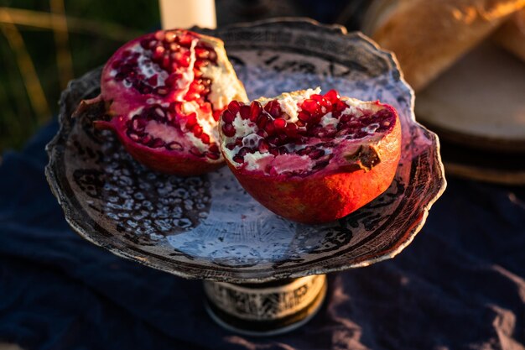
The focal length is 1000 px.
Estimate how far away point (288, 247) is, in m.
0.493
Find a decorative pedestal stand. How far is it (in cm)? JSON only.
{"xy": [265, 304], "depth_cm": 54.2}
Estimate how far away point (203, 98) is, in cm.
54.4
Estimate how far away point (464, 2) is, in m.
0.633
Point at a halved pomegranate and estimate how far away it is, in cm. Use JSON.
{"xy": [311, 152], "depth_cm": 48.4}
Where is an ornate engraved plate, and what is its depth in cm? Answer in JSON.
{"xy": [217, 198], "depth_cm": 53.6}
